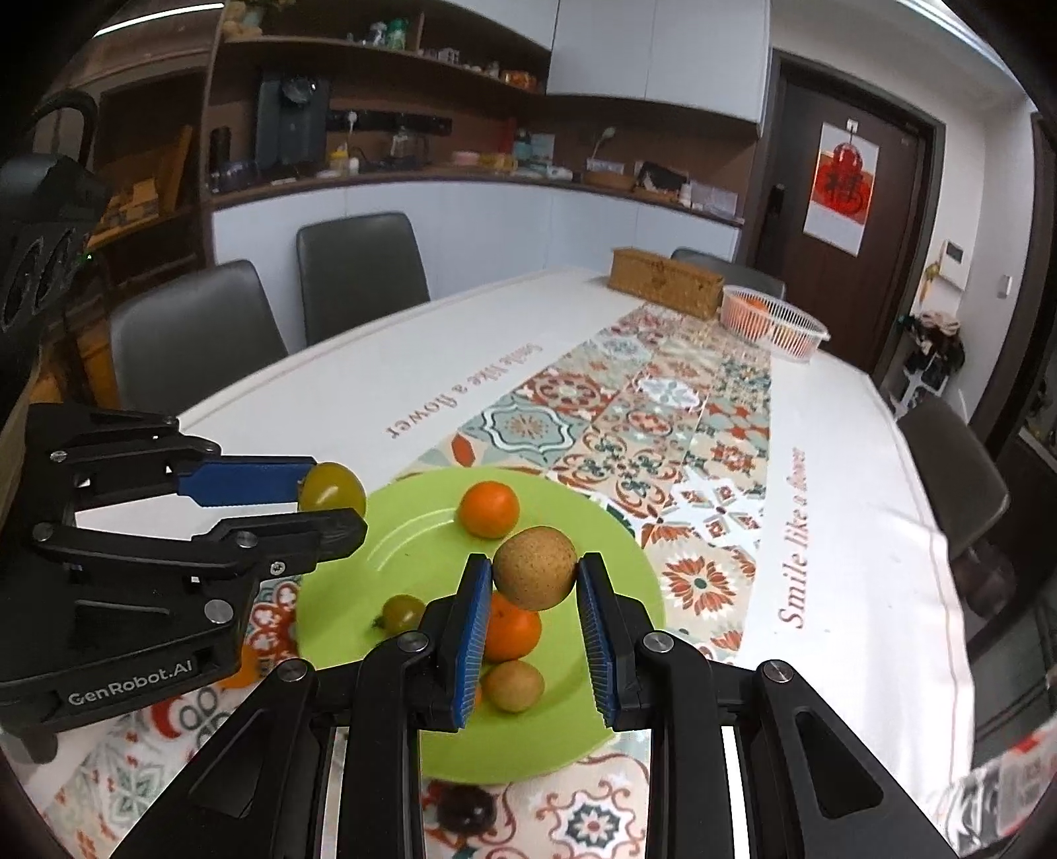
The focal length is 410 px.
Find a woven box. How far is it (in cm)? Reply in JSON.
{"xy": [684, 287], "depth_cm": 80.6}
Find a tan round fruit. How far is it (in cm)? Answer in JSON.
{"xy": [534, 567], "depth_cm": 11.9}
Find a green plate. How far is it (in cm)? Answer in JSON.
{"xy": [416, 547], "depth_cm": 26.6}
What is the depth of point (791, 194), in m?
1.483
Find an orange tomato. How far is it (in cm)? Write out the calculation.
Position in the image: (489, 508)
Endpoints: (461, 500), (517, 519)
Apparent span = √((517 - 461)² + (519 - 500)²) = 59 px
Physical span ≈ 3.9 cm
Depth = focal length · physical span / apparent span = 410 · 3.9 / 59 = 27.1 cm
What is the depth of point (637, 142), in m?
1.586
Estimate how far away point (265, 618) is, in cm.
20.6
